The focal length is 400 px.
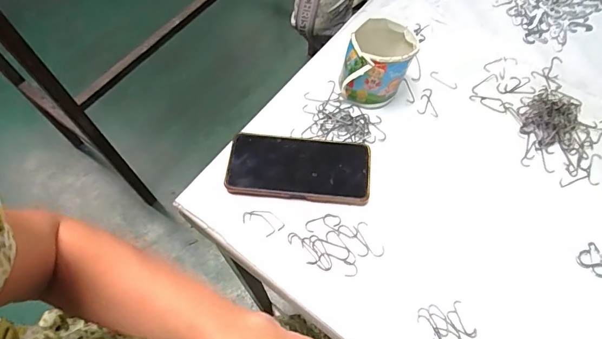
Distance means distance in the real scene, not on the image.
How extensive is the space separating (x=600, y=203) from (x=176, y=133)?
146.2 centimetres

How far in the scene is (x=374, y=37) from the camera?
0.51 metres

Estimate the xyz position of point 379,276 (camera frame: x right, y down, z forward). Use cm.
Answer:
(8.4, 11.5, 42.7)

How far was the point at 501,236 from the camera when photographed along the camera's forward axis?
447 mm

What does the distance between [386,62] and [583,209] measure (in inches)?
11.14

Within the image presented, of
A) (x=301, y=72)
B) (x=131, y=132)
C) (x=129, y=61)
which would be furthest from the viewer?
(x=131, y=132)

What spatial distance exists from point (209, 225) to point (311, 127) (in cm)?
17.9

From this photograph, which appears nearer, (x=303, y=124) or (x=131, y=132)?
(x=303, y=124)

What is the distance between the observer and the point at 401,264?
1.415 feet

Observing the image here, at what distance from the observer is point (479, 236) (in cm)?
44.8

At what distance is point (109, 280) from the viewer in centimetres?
30.6

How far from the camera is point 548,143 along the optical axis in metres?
0.50

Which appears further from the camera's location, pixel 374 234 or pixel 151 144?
pixel 151 144

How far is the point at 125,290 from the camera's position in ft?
0.99

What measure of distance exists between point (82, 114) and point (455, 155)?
0.81 meters

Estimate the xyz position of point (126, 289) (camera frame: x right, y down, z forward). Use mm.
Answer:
(-133, 91, 303)

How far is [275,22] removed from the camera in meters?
1.81

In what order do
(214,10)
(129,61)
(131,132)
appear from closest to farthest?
(129,61)
(131,132)
(214,10)

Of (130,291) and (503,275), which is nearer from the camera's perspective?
(130,291)

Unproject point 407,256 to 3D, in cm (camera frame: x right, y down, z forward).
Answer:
(11.7, 9.6, 43.5)

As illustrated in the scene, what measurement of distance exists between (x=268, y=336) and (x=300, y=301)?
135 millimetres

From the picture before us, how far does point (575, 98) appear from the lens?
1.743 feet

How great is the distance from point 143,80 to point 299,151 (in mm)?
1348
